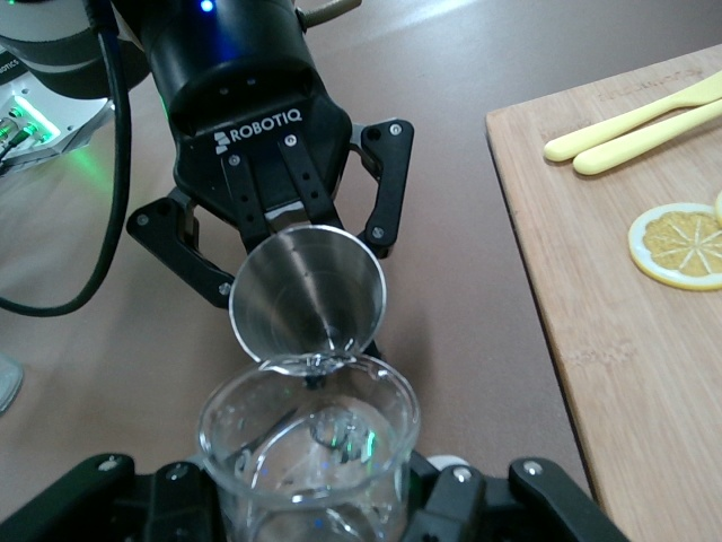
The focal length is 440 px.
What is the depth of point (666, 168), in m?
0.271
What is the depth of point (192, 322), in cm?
36.0
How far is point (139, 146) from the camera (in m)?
0.644
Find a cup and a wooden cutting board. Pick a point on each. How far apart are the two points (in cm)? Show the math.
Cup: at (307, 454), depth: about 12.2 cm
Wooden cutting board: at (635, 341), depth: about 21.3 cm
Difference across the image: about 15.1 cm
Depth difference = 21.3 - 12.2 = 9.1 cm
Straight-line distance = sqrt(difference across the image^2 + depth difference^2) = sqrt(15.1^2 + 9.1^2) = 17.6 cm
